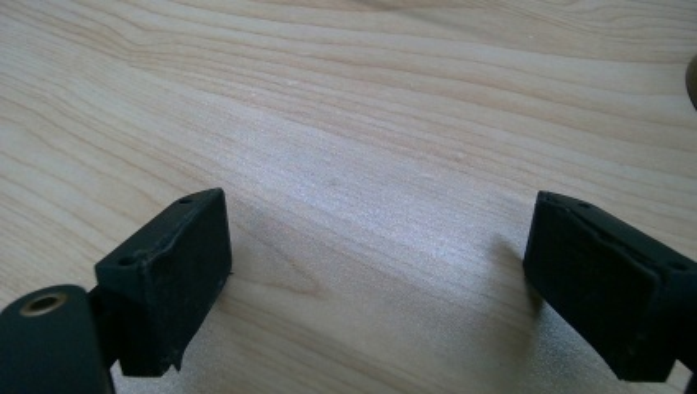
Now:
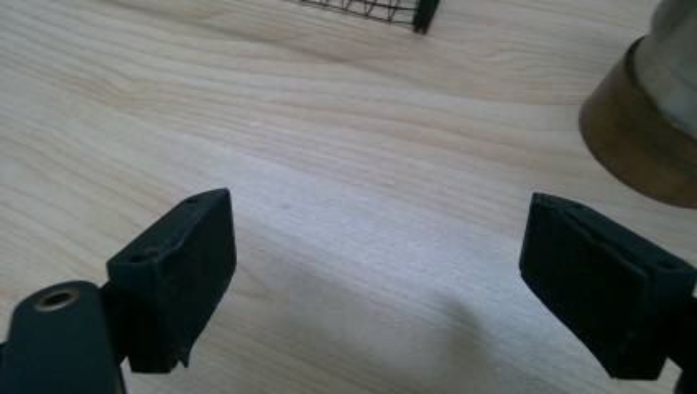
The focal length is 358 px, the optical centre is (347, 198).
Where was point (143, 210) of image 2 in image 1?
[163, 185]
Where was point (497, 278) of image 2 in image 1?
hidden
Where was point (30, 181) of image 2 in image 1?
[30, 148]
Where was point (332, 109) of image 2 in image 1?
[384, 66]
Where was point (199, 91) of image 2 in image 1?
[224, 43]
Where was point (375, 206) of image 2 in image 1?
[443, 183]
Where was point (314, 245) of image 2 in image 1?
[372, 231]
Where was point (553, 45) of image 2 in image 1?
out of view
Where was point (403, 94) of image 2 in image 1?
[468, 49]
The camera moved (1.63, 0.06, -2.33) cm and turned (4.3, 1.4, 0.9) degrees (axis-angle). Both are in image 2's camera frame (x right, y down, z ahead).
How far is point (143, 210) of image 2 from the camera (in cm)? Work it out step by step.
Same point in image 1: (163, 185)
Lens distortion: small
With the camera's turn undone = (163, 185) rotated by (-4.3, -1.4, -0.9) degrees = (152, 215)
Disparity in x = 152 - 143 = 9 px, too small to triangulate
Depth by eye ~ 13.2 cm
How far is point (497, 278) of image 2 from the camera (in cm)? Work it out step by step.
Same point in image 1: hidden, so can't triangulate
Depth by eye ~ 12.1 cm
